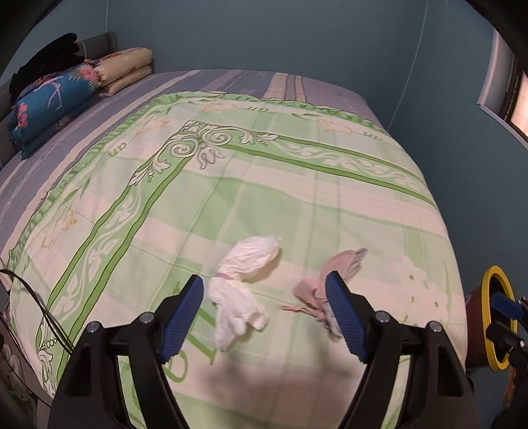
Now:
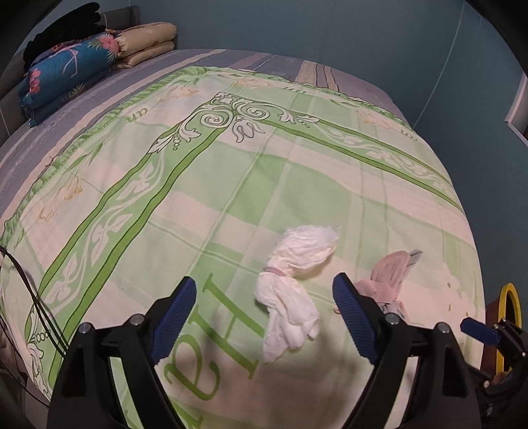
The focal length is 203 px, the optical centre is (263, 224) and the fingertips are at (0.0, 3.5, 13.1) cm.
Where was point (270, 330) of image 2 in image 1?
[218, 322]
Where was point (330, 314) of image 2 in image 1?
[278, 310]
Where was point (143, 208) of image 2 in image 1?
[126, 233]
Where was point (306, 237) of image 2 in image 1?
[250, 247]
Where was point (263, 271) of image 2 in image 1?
[214, 277]
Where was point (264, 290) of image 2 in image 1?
[213, 291]
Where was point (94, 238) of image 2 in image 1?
[89, 260]
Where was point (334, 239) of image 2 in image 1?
[273, 246]
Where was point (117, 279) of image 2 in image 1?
[110, 290]
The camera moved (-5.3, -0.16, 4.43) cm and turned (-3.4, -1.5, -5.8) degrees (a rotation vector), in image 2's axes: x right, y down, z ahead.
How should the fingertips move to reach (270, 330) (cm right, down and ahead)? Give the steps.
Same point in image 1: (218, 322)
Lens distortion: too large to triangulate
Depth by eye ≈ 14.4 cm
Right of the camera ≈ 0.5 cm
Down from the camera ≈ 8.3 cm
Offset = (right, down, depth) - fingertips = (0.5, 8.3, 14.4) - (0.0, 3.5, 13.1) = (0.5, 4.8, 1.3) cm
Between the fingers? no
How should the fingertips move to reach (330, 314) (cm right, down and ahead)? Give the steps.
Same point in image 1: (278, 310)
Lens distortion: too large to triangulate
Depth by eye ≈ 17.7 cm
Right of the camera ≈ 6.5 cm
Down from the camera ≈ 8.8 cm
Offset = (right, down, depth) - fingertips = (6.5, 8.8, 17.7) - (0.0, 3.5, 13.1) = (6.5, 5.3, 4.6) cm
Between the fingers? no
